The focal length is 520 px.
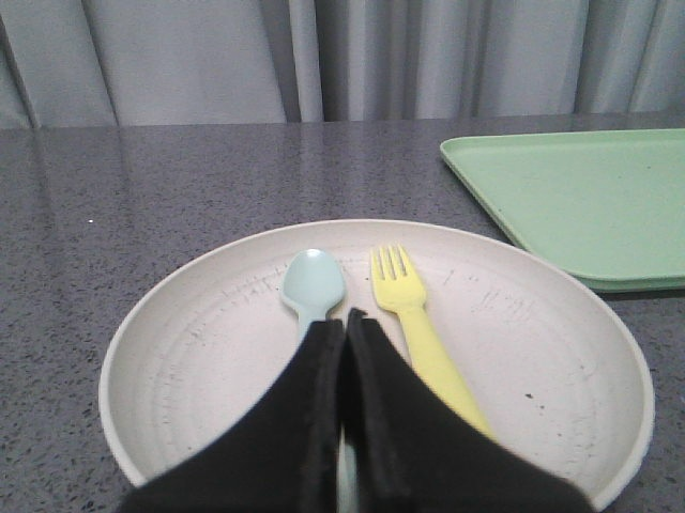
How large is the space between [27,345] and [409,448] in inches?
9.33

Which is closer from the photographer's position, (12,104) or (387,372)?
(387,372)

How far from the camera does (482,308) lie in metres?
0.262

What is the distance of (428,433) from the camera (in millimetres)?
72

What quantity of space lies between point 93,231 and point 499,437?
0.290 meters

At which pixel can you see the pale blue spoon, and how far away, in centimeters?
(313, 284), 27.5 centimeters

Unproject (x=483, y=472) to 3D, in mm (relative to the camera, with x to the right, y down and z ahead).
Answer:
(17, 28, 63)

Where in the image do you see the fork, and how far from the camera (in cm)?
[413, 326], 24.1 cm

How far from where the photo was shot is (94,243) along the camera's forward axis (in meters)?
0.341

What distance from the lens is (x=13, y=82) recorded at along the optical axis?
1.928ft

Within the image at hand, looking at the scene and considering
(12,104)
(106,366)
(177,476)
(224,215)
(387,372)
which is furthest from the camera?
(12,104)

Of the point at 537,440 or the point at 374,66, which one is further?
the point at 374,66

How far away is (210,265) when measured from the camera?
0.264 m

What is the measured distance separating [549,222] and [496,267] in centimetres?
10.4

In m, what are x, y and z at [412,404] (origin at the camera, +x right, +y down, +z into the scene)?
(0.011, 0.027, 0.081)

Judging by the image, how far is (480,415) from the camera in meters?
0.189

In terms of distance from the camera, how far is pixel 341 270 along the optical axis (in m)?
0.293

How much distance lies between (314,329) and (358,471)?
3.4 cm

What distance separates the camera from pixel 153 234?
0.352 metres

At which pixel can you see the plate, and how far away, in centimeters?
(558, 354), 22.7 centimeters
